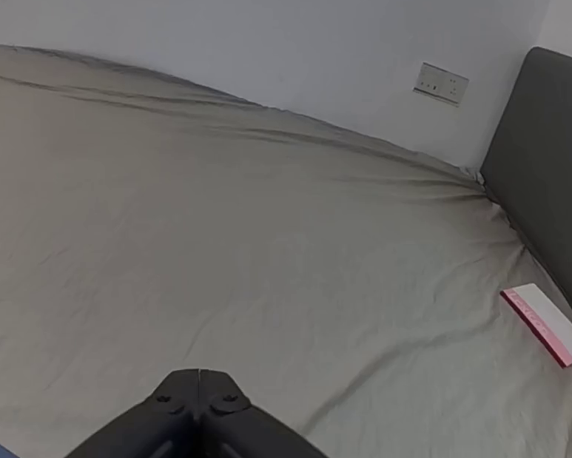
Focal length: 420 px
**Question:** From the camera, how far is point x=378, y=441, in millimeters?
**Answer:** 447

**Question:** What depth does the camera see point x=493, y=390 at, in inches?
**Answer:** 22.3

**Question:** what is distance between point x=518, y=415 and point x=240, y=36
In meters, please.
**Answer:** 1.234

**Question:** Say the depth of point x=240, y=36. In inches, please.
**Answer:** 48.9

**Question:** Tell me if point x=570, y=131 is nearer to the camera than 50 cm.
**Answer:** nope

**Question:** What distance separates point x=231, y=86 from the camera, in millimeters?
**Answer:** 1331

